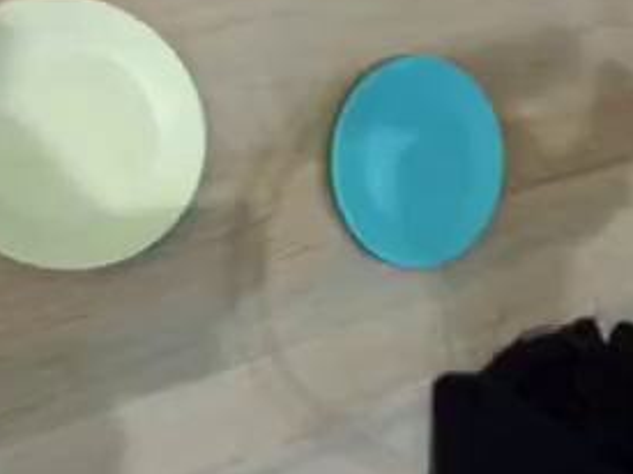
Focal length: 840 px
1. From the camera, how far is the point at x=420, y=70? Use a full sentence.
Along the camera's viewing axis, the point at x=420, y=70 is 456 mm out.
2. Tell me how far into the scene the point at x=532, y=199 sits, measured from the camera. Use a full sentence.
The camera's distance to the point at x=532, y=199 comes out to 514 mm.
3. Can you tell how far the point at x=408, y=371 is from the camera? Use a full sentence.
The distance from the camera to the point at x=408, y=371 is 475 mm.
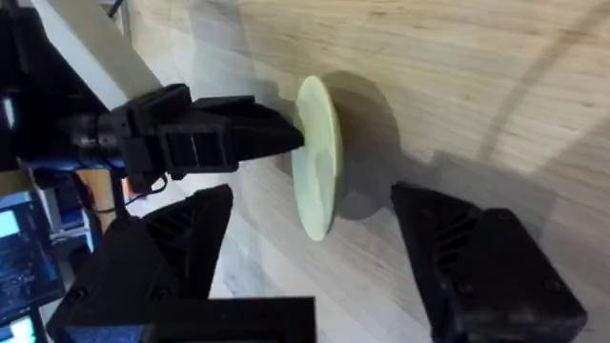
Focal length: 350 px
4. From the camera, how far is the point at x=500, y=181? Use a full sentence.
Along the camera's viewing axis, the point at x=500, y=181 is 184 mm out.
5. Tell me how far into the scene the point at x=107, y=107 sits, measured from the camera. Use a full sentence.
The camera's distance to the point at x=107, y=107 comes out to 273 mm.
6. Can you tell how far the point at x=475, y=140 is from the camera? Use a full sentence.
The distance from the camera to the point at x=475, y=140 is 189 mm.
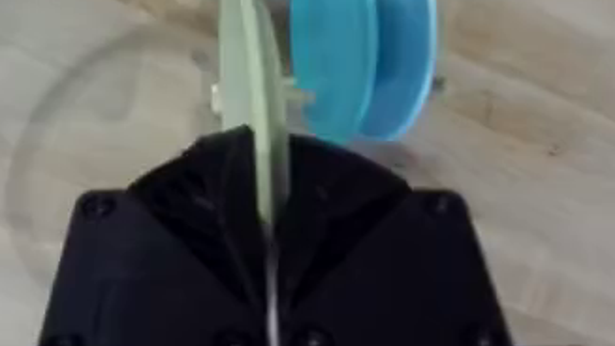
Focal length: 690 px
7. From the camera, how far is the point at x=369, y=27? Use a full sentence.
Along the camera's viewing axis, the point at x=369, y=27 is 285 mm out.
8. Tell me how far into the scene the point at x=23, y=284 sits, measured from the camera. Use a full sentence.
The camera's distance to the point at x=23, y=284 comes out to 380 mm.
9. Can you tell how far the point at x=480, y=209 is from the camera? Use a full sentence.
The distance from the camera to the point at x=480, y=209 is 447 mm.
